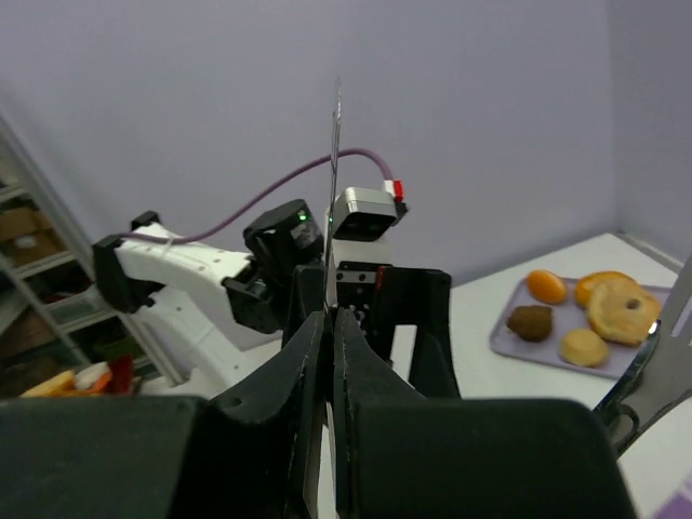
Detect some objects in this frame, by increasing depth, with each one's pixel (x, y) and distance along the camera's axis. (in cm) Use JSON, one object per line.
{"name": "brown round food", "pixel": [531, 323], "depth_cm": 69.1}
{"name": "orange fruit", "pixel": [584, 288], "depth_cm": 73.5}
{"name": "purple tray", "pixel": [568, 316], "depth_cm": 74.1}
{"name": "orange fruit", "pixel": [546, 287], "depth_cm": 77.0}
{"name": "metal shelf", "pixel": [11, 191], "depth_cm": 192.5}
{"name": "cardboard box", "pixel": [15, 223], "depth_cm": 205.9}
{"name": "cardboard box", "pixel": [24, 250], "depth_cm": 213.3}
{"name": "metal shelf", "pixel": [25, 271], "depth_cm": 214.3}
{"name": "metal shelf", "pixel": [13, 304], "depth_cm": 220.7}
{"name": "metal shelf", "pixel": [74, 325], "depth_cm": 228.4}

